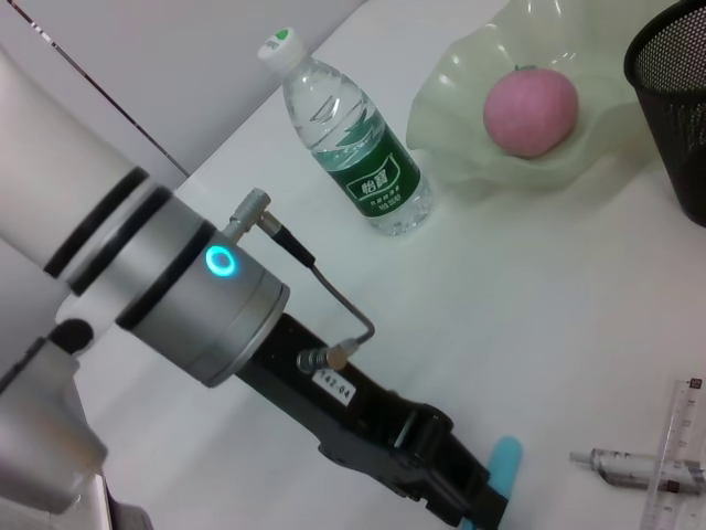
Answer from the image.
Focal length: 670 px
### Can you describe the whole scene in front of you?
A silver and black robot arm with a glowing blue ring reaches across a white table, with its gripper near a light blue object. Farther back are a clear water bottle with a green label, a wavy pale green dish holding a round pink fruit, and part of a black mesh container. At the lower right, a clear ruler lies over a pen-like object.

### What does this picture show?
It shows a robot arm over a white table with a water bottle, a pink fruit in a pale green dish, a black mesh container and some stationery.

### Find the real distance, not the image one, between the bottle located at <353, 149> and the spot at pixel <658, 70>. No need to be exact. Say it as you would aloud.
eight inches

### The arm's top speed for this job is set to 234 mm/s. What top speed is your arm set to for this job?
My arm's top speed is set to 234 mm/s.

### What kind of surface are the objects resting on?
A plain white tabletop.

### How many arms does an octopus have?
An octopus has eight arms.

